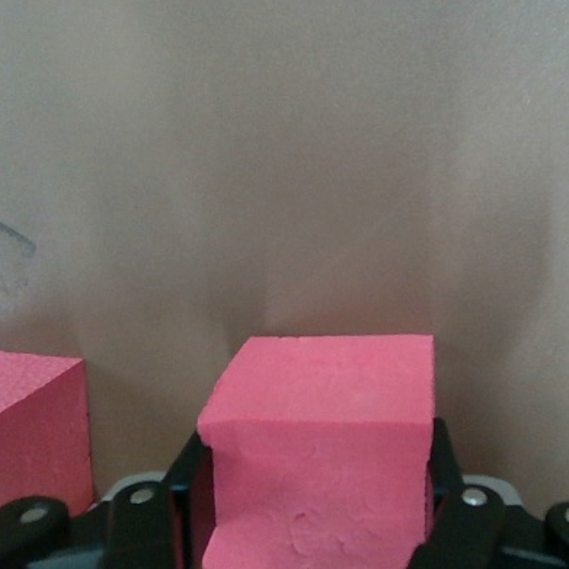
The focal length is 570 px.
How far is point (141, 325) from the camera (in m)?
0.200
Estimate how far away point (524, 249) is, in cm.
17.3
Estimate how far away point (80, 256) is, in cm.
19.8
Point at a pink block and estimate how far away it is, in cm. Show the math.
Pixel: (316, 422)
Opposite edges: (214, 465), (425, 465)
Apparent span = 425 − 214 = 211 px
Physical span ≈ 5.1 cm
Distance from the camera = focal length × physical span / apparent span = 570 × 5.1 / 211 = 13.8 cm
